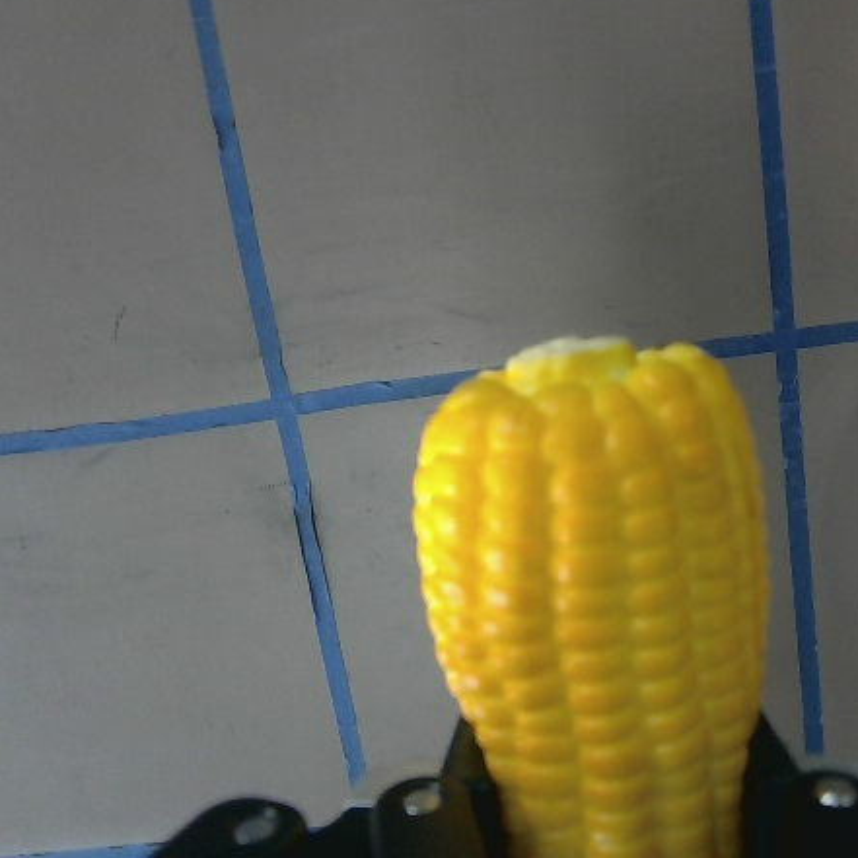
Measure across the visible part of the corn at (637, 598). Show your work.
Physical size ≈ 4.6 cm
Edge pixels: (425, 598), (767, 598)
Size in pixels = 767 − 425 = 342 px
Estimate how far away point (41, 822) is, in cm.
48.9
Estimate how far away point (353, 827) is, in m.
0.11
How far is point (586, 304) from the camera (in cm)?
41.8
